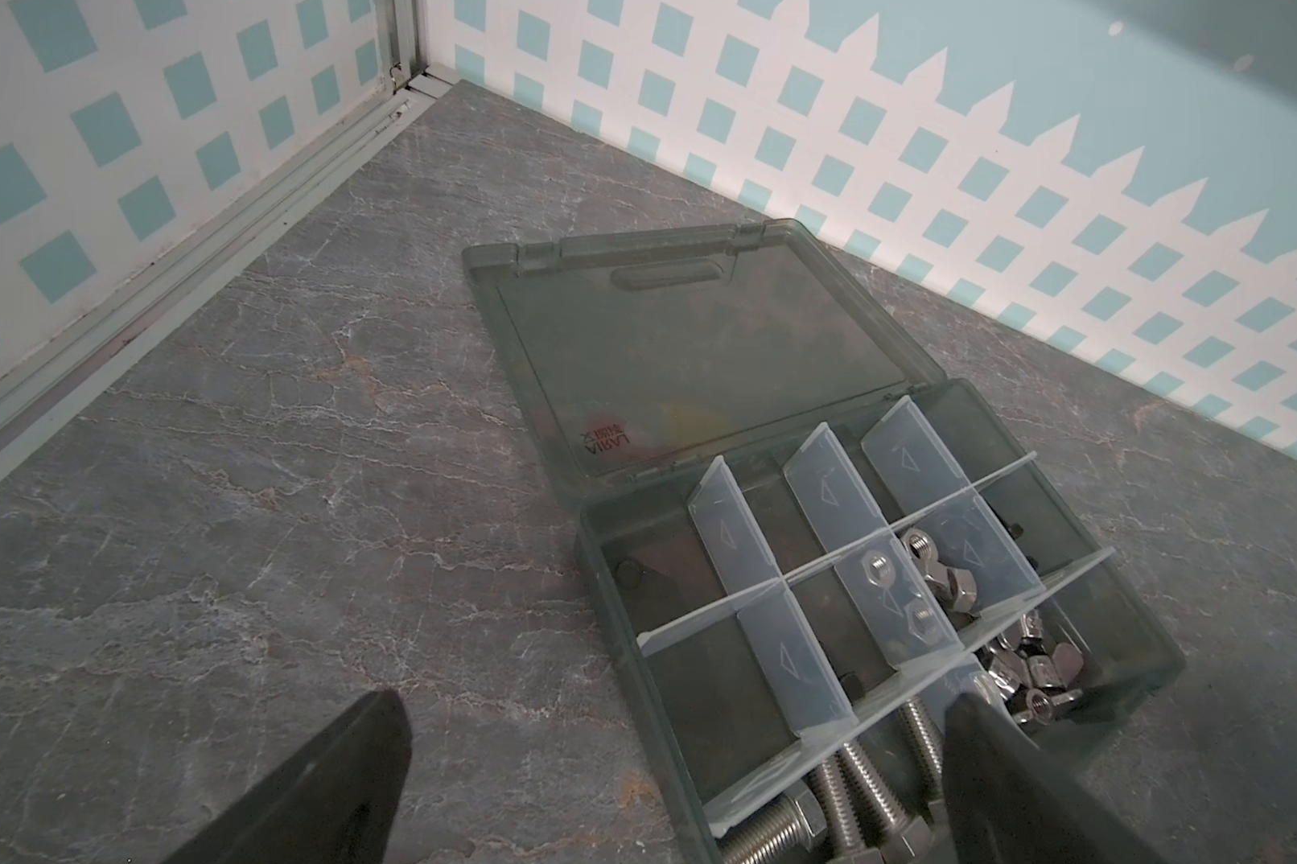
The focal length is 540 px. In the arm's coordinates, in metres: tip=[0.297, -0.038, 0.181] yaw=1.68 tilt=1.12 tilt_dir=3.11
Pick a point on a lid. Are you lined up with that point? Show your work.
Lid: at (692, 339)
Where the gripper would land if lowered straight down: (545, 798)
Offset right in the picture ≈ 0.072 m
Offset up in the picture ≈ 0.263 m
Picture right, in the arm's axes = (cos(yaw), sin(yaw)) = (cos(1.68), sin(1.68)) = (-0.109, 0.994)
Picture up, in the arm's axes = (-sin(yaw), cos(yaw)) = (-0.994, -0.109)
Move = offset right * picture right + offset up * picture up = 0.072 * (-0.109, 0.994) + 0.263 * (-0.994, -0.109) = (-0.269, 0.043) m
Goal = tip + move = (0.297, -0.038) + (-0.269, 0.043) = (0.028, 0.005) m
Distance to move = sqrt((-0.269)^2 + 0.043^2) = 0.272 m
Lined up (within 0.02 m)? 0.272 >= 0.02, so no
